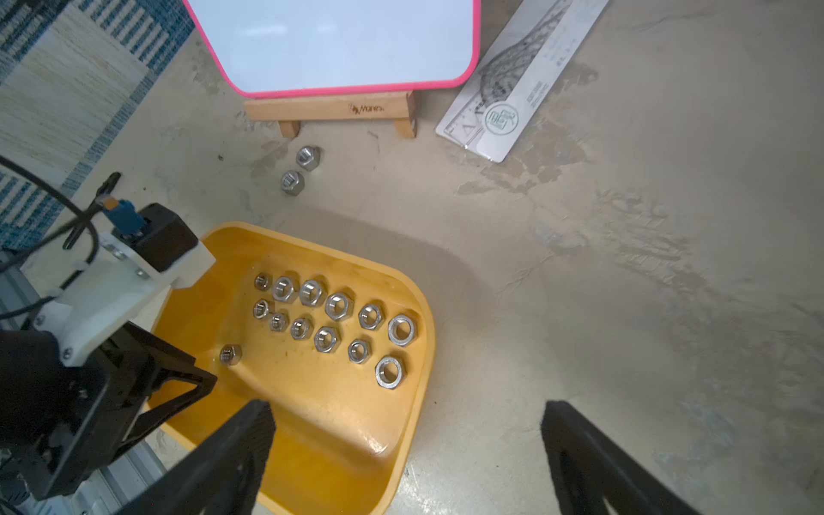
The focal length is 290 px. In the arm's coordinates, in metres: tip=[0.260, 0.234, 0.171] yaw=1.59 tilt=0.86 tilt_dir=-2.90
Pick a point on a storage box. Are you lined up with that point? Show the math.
Storage box: at (338, 414)
Where the gripper would land if lowered straight down: (455, 394)
Gap right in the picture ≈ -0.103 m
Gap up in the picture ≈ -0.017 m
Picture right, in the arm's axes = (cos(yaw), sin(yaw)) = (cos(1.59), sin(1.59)) = (-0.019, 1.000)
Picture up, in the arm's axes = (-sin(yaw), cos(yaw)) = (-1.000, -0.019)
Move = gap right × picture right + gap up × picture up = -0.103 × (-0.019, 1.000) + (-0.017) × (-1.000, -0.019) = (0.019, -0.103) m
New position = tip + move = (0.260, 0.234) + (0.019, -0.103) = (0.279, 0.131) m
Length of the move = √(0.019² + (-0.103)²) = 0.105 m
Lined up (within 0.02 m)? 0.105 ≥ 0.02, so no
